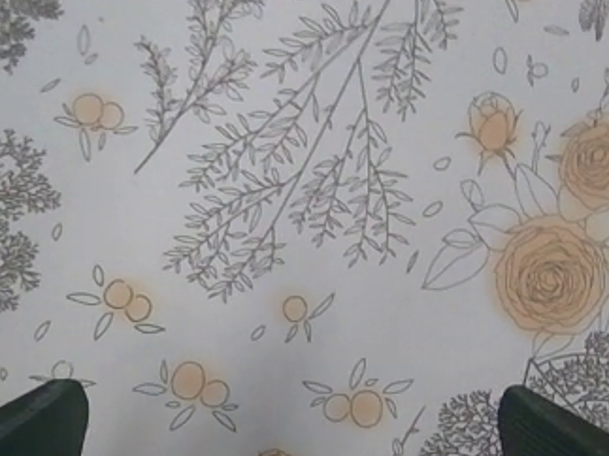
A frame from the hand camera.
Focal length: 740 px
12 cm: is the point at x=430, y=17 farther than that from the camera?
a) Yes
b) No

a) Yes

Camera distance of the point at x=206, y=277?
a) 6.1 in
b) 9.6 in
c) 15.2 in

b) 9.6 in

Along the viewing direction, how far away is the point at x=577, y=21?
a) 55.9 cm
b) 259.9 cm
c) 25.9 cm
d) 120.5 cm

c) 25.9 cm

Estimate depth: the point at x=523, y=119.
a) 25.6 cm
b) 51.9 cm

a) 25.6 cm

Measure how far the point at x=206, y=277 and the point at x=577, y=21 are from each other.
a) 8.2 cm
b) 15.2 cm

b) 15.2 cm

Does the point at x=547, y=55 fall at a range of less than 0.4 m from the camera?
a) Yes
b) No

a) Yes

